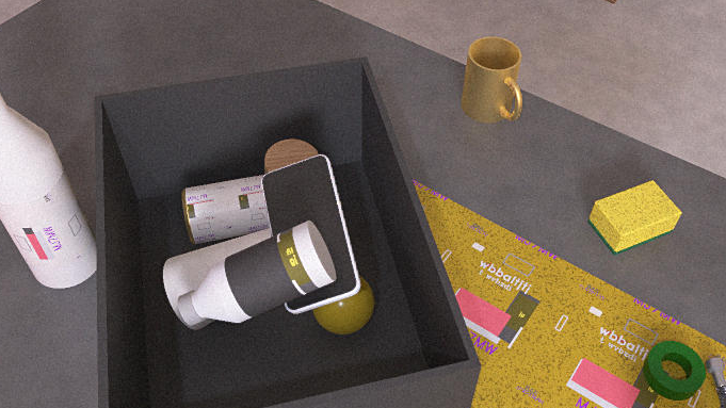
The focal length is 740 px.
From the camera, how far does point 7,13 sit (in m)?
2.223

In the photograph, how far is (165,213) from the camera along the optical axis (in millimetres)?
921

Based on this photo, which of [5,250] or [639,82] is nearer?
[5,250]

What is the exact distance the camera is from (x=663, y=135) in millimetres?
1913

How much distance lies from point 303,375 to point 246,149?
0.288m

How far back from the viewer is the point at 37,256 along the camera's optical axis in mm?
809

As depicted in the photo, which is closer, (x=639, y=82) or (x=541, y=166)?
(x=541, y=166)

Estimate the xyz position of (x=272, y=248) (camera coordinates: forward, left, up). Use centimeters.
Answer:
(66.7, 8.0, -4.0)

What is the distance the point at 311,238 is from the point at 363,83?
266 millimetres

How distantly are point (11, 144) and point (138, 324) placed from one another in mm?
217

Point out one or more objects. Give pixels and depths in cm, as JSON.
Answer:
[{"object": "bolt", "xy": [721, 385], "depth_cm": 76.3}, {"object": "mug", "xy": [491, 85], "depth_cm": 97.5}, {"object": "bottle", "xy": [22, 179], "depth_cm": 72.2}]

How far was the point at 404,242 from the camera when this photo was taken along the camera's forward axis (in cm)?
79.2

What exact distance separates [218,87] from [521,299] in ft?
1.366

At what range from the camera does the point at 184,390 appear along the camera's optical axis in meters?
0.775

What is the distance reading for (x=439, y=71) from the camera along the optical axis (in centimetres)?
109.5

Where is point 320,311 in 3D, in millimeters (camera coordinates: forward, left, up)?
(778, 44, -112)

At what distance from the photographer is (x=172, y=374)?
786 mm
